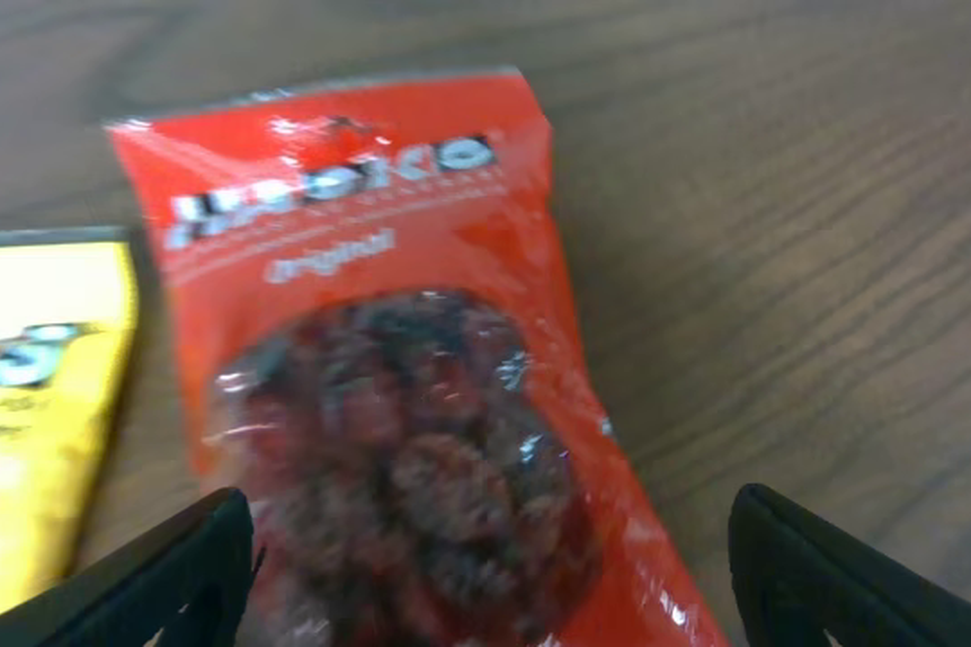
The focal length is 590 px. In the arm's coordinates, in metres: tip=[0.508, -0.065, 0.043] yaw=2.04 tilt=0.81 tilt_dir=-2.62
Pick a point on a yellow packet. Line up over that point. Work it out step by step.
Yellow packet: pixel (22, 293)
Where the gripper would land: (487, 538)
Error right in the image ≈ -0.121 m
Error up in the image ≈ 0.058 m
Image right, in the arm's axes = (cos(yaw), sin(yaw)) = (cos(2.04), sin(2.04)) = (-0.452, 0.892)
Image up, in the arm's axes = (-sin(yaw), cos(yaw)) = (-0.892, -0.452)
Move = error right × image right + error up × image up = -0.121 × (-0.452, 0.892) + 0.058 × (-0.892, -0.452) = (0.003, -0.134) m
Target = tip + move = (0.508, -0.065) + (0.003, -0.134) = (0.511, -0.199) m
Distance to move = √(0.003² + (-0.134)²) = 0.134 m
Lined up before moving (within 0.02 m)? 0.134 ≥ 0.02, so no
